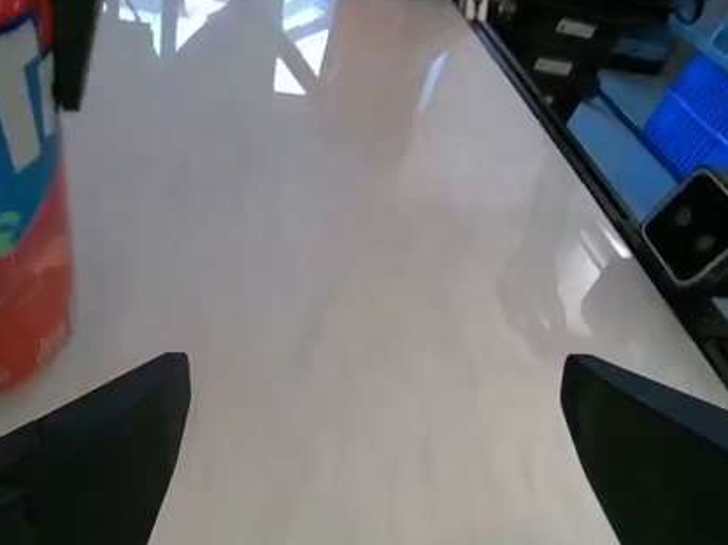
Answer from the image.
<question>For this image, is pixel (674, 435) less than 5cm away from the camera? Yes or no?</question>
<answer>no</answer>
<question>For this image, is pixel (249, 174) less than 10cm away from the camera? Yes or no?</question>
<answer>no</answer>
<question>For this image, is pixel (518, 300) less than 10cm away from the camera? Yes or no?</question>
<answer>no</answer>
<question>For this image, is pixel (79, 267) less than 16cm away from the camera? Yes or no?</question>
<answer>no</answer>
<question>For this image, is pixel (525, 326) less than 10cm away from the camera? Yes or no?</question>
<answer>no</answer>
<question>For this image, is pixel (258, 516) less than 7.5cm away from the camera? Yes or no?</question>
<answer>no</answer>
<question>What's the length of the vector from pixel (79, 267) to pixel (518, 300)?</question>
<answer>Somewhere around 18.4cm.</answer>
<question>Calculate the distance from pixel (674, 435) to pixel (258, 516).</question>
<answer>Roughly 11.9cm.</answer>
